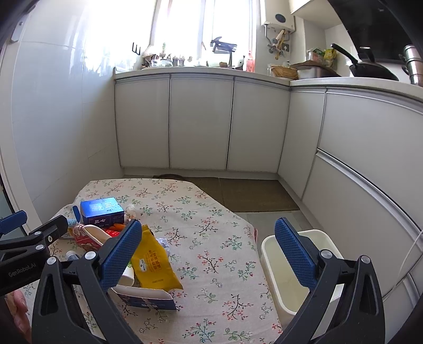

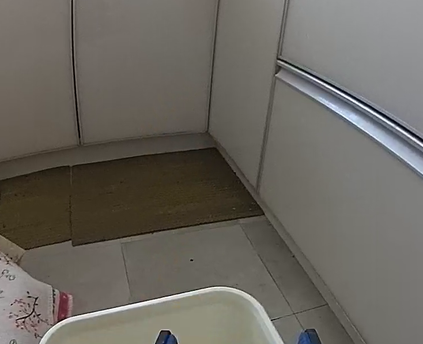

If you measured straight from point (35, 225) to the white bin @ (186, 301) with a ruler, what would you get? 66.2 centimetres.
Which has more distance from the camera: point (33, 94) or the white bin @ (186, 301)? Point (33, 94).
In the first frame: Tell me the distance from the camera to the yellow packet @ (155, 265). 23.3 centimetres.
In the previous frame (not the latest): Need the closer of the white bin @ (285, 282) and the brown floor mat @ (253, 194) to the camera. The white bin.
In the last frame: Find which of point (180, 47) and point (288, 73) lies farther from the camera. Point (180, 47).
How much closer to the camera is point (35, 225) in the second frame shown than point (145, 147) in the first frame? 24.4 centimetres.
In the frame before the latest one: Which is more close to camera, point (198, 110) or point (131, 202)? Point (131, 202).
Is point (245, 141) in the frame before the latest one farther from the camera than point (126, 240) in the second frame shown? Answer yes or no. Yes.
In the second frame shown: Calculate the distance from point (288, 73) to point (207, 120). 51.5 centimetres.
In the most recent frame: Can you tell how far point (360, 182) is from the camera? 48.7 centimetres.
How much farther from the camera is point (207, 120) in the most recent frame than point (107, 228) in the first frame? 81.4 centimetres.
